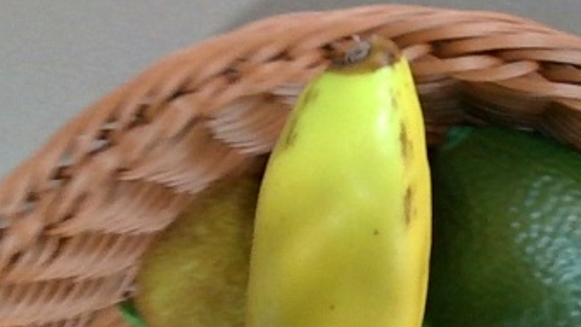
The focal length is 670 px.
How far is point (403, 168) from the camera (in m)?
0.126
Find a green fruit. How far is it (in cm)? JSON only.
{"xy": [564, 293], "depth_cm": 15.3}
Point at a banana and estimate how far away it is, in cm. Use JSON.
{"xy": [338, 284], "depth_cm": 12.8}
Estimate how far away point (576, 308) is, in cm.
15.3
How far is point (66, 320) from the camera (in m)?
0.208
